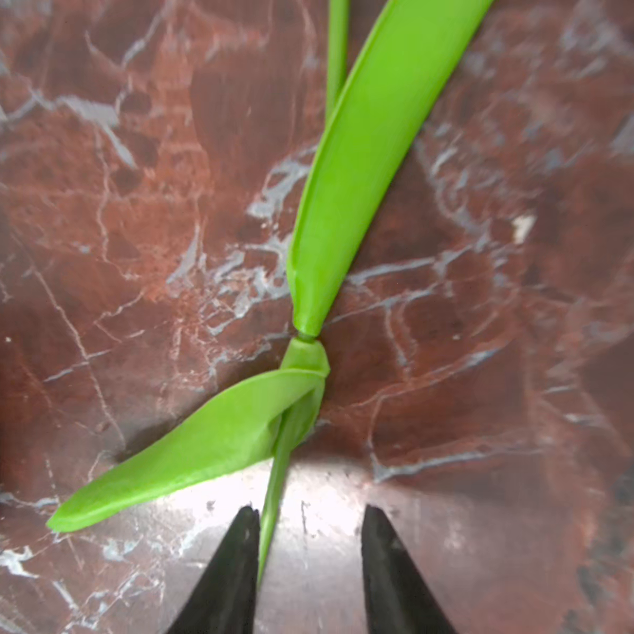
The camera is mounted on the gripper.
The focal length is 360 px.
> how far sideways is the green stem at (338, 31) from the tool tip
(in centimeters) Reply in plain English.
Maybe 1.0 centimetres to the right.
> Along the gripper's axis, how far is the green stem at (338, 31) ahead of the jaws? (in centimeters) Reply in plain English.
Roughly 5.1 centimetres ahead of the tips.
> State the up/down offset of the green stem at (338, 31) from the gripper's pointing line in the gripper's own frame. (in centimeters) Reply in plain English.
Jog 10.8 centimetres up.
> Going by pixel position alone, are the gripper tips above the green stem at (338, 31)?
No.
